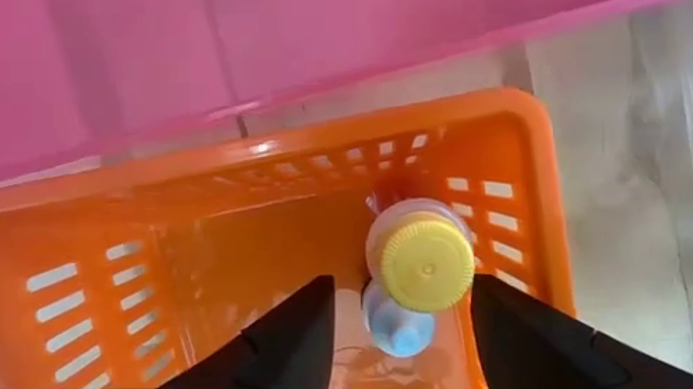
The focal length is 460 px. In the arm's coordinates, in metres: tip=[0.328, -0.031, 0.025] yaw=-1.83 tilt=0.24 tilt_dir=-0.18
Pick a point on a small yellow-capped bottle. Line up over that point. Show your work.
Small yellow-capped bottle: at (422, 262)
Where the gripper would land: (413, 298)
Error right in the picture ≈ -0.001 m
Error up in the picture ≈ 0.015 m
Picture right, in the arm's axes = (cos(yaw), sin(yaw)) = (cos(-1.83), sin(-1.83)) = (-0.256, -0.967)
Picture up, in the arm's axes = (-sin(yaw), cos(yaw)) = (0.967, -0.256)
Move = error right * picture right + error up * picture up = -0.001 * (-0.256, -0.967) + 0.015 * (0.967, -0.256) = (0.015, -0.003) m
Target = tip + move = (0.328, -0.031) + (0.015, -0.003) = (0.343, -0.034) m
Length of the move = sqrt(0.015^2 + (-0.003)^2) = 0.015 m
Already lined up (within 0.02 m)? 0.015 < 0.02, so yes
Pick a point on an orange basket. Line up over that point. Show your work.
Orange basket: at (132, 282)
Where the gripper would land: (413, 298)
Error right in the picture ≈ -0.077 m
Error up in the picture ≈ -0.002 m
Picture right, in the arm's axes = (cos(yaw), sin(yaw)) = (cos(-1.83), sin(-1.83)) = (-0.256, -0.967)
Picture up, in the arm's axes = (-sin(yaw), cos(yaw)) = (0.967, -0.256)
Move = error right * picture right + error up * picture up = -0.077 * (-0.256, -0.967) + (-0.002) * (0.967, -0.256) = (0.018, 0.075) m
Target = tip + move = (0.328, -0.031) + (0.018, 0.075) = (0.346, 0.044) m
Length of the move = sqrt(0.018^2 + 0.075^2) = 0.077 m
Already lined up (within 0.02 m)? 0.077 >= 0.02, so no
